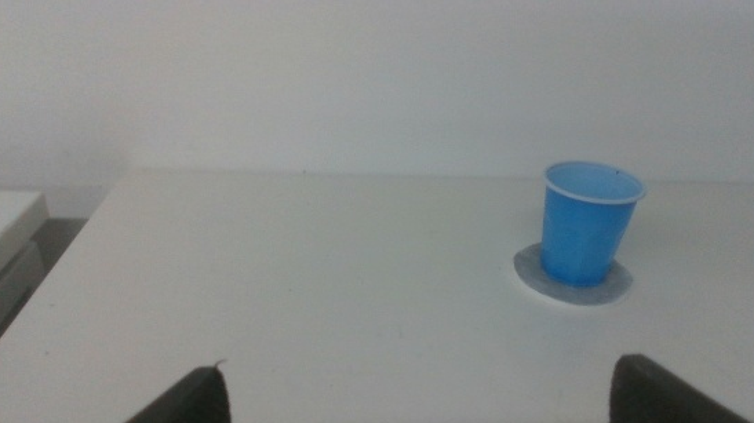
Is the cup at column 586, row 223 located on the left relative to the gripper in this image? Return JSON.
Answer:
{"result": false}
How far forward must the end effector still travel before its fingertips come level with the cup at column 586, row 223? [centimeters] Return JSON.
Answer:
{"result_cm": 30.0}
